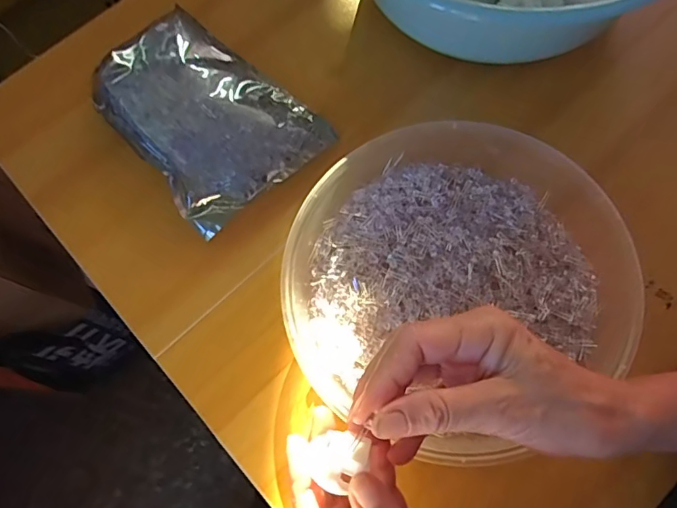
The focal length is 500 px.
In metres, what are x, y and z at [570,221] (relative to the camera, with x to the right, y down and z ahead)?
(0.170, -0.023, 0.358)

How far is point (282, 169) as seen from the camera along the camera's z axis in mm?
390

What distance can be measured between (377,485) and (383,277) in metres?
0.154

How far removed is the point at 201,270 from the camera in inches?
14.86

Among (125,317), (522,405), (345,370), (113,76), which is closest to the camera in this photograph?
(522,405)

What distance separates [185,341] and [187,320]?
0.051 feet

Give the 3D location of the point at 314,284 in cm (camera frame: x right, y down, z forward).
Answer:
(-1.7, 2.2, 35.7)

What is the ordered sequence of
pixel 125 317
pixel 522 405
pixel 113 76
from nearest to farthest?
1. pixel 522 405
2. pixel 125 317
3. pixel 113 76

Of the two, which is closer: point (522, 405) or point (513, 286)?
point (522, 405)

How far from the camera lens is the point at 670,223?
1.250ft

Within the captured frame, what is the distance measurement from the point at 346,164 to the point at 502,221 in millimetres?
123

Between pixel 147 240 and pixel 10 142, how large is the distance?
16.0 cm

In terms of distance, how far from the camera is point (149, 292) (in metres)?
0.374

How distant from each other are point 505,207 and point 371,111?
14.2 cm

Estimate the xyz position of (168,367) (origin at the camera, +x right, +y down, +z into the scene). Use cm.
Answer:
(-12.1, 8.1, 35.8)

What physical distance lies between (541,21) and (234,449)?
35.0 centimetres

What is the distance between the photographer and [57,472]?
0.858m

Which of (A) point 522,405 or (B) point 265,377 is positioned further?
(B) point 265,377

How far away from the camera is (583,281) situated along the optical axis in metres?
0.344

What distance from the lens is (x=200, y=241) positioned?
379 mm

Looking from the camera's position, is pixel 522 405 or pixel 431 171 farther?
pixel 431 171

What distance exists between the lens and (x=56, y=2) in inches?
36.77

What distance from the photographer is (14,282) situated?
482 mm
